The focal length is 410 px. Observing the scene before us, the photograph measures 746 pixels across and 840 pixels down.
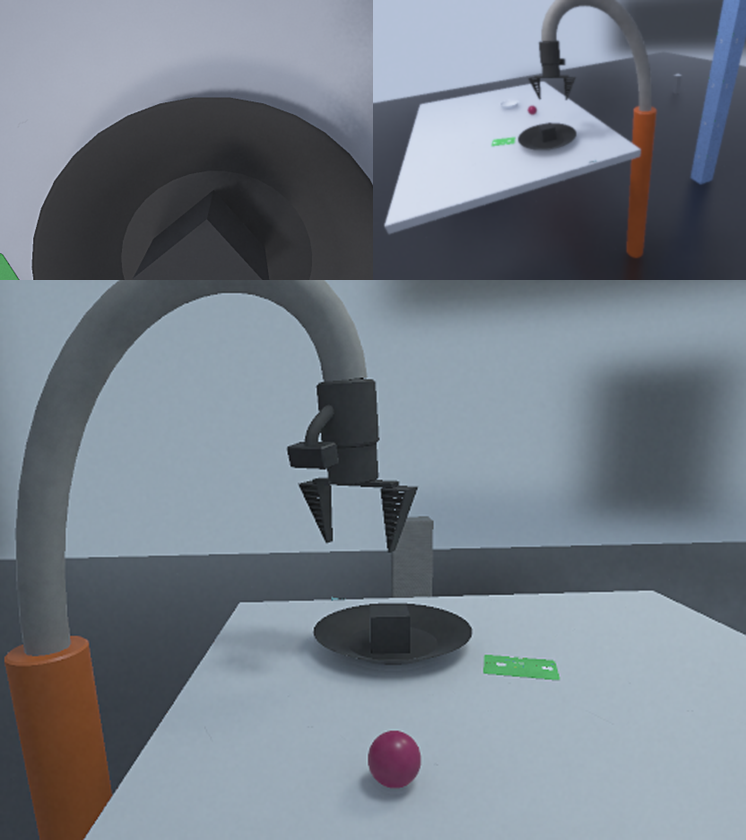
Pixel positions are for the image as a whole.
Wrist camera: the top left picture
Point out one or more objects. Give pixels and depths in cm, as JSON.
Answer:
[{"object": "plate", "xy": [268, 192], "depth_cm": 24.1}]

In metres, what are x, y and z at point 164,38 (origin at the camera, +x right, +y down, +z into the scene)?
(-0.012, -0.057, 0.238)

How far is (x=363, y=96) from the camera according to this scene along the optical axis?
22.8cm

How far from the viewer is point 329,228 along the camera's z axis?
0.235 m

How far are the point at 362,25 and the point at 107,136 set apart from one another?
154 mm

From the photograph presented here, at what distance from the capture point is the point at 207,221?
0.647 feet

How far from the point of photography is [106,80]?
24.7cm

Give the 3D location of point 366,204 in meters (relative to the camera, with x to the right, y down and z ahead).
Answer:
(0.102, 0.036, 0.217)

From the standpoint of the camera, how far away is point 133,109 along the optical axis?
0.813ft

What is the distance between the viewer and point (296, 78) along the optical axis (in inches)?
9.13

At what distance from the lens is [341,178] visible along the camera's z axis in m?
0.218

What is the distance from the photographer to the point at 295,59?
230 mm
